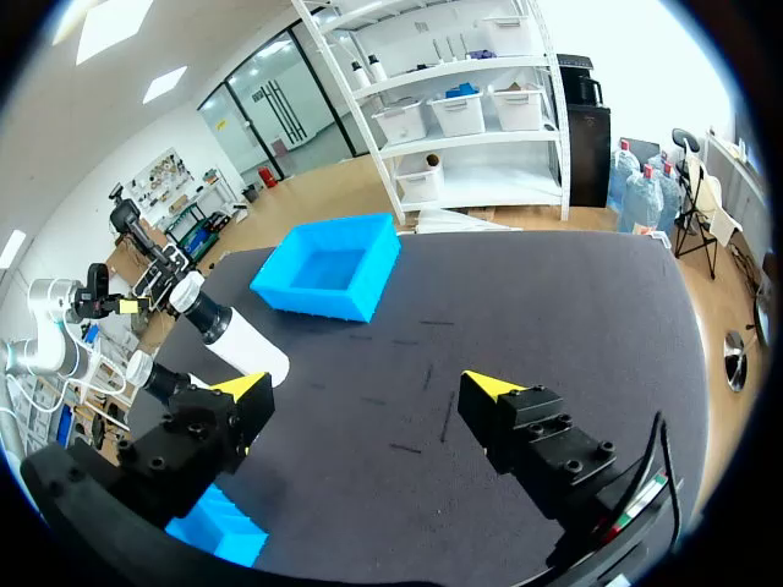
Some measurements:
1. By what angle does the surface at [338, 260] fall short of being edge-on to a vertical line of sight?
88 deg
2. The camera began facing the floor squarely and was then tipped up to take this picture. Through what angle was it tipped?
44 deg
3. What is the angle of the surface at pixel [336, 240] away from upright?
5 deg
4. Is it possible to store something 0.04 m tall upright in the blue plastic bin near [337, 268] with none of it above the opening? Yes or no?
yes
